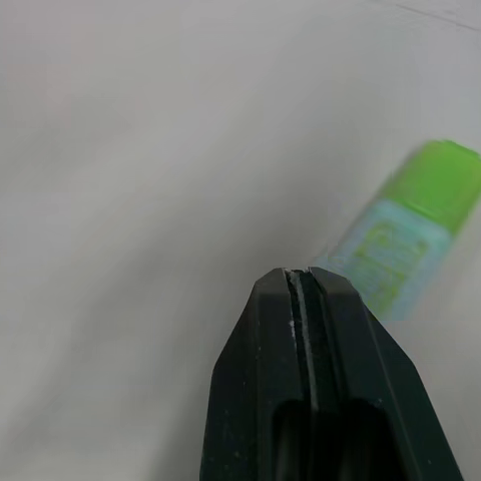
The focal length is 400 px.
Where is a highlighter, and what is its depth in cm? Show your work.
Location: (409, 225)
Edge pixels: (377, 192), (447, 252)
Size in the image = sqrt((447 - 377)^2 + (252 - 192)^2) = 92 px
Actual size: about 2.9 cm
Distance from the camera = focal length * actual size / size in the image = 400 * 2.9 / 92 = 12.6 cm
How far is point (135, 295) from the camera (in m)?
0.111
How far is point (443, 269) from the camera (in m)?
0.121
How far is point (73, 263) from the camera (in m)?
0.114
